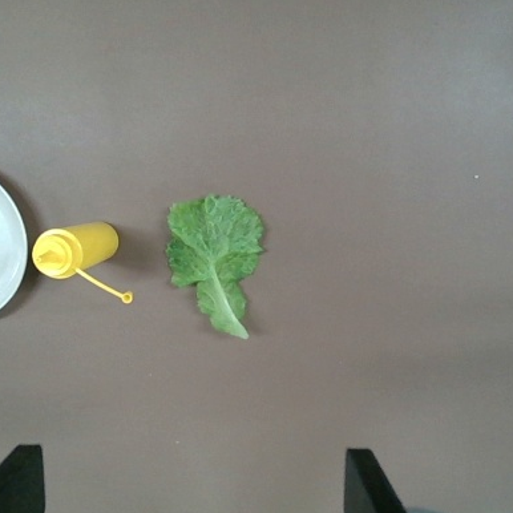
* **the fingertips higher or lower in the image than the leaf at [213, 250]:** lower
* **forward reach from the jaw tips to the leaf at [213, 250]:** 439 mm
